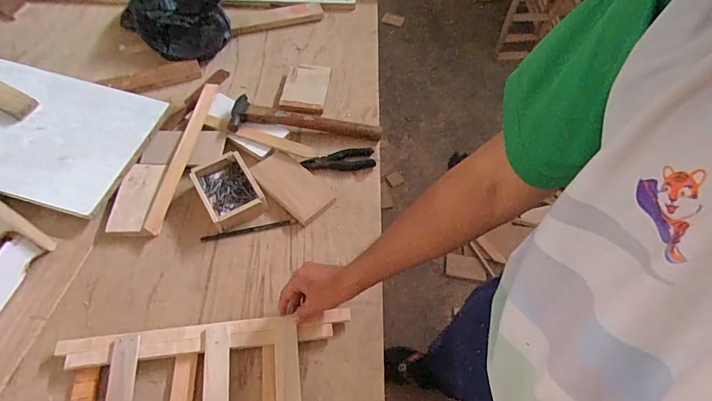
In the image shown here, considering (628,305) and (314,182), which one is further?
(314,182)

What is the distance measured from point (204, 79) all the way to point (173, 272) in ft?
1.54

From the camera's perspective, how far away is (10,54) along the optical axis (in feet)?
3.13

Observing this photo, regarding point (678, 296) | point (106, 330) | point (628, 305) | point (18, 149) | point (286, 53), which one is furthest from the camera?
point (286, 53)

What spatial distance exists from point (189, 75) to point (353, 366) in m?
0.71

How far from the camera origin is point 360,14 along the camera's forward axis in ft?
3.47

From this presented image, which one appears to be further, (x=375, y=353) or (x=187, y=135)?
(x=187, y=135)

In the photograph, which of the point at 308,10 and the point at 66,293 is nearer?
the point at 66,293

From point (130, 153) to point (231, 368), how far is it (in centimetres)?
46.0

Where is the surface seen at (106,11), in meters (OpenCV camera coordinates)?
(-0.675, -0.510, 1.096)

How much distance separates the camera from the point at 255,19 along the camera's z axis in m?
1.02

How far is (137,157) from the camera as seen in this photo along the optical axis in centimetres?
78.3

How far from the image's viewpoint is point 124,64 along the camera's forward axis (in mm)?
918

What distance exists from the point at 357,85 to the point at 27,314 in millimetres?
730

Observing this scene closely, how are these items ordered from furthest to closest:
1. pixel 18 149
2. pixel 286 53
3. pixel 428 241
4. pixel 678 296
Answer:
1. pixel 286 53
2. pixel 18 149
3. pixel 428 241
4. pixel 678 296

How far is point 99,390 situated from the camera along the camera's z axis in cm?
57.3

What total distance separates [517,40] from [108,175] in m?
1.97

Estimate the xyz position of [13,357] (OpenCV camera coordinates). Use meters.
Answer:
(-0.503, 0.231, 0.603)

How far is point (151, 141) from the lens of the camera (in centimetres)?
80.1

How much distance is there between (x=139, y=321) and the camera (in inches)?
24.74

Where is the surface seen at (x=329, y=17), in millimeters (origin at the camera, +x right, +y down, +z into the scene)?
(-70, -473, 1044)

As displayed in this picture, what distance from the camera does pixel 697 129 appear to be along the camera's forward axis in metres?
0.20

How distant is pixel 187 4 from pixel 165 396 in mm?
833
